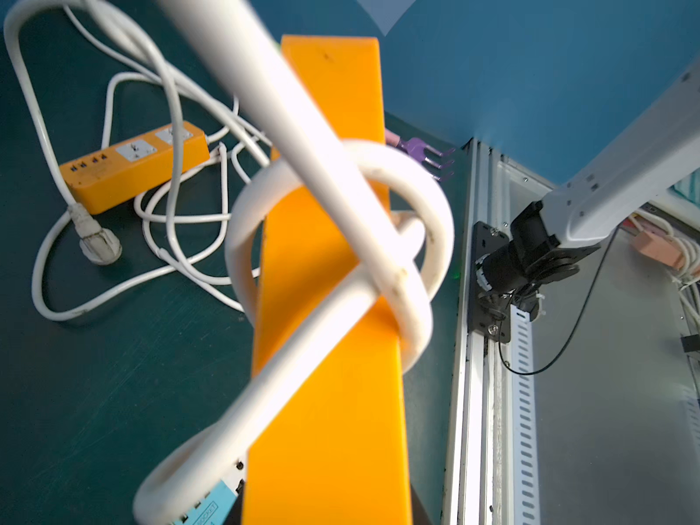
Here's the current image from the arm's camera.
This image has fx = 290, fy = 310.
The camera is separated from the spot at pixel (269,333) by six centimetres.
The estimated depth of the spot at pixel (186,319) from the camera is twenty-nine centimetres.
Going straight from the spot at pixel (560,37) to the spot at pixel (11,329) covers seventy-seven centimetres.
The estimated depth of the spot at pixel (6,263) from the camera is twenty-five centimetres.
The estimated distance from the spot at pixel (657,308) to the spot at pixel (269,333) is eighty-six centimetres.
The spot at pixel (657,308) sits sixty-four centimetres from the camera.
For the spot at pixel (11,329) versus the spot at pixel (461,180), closer to the camera is the spot at pixel (11,329).
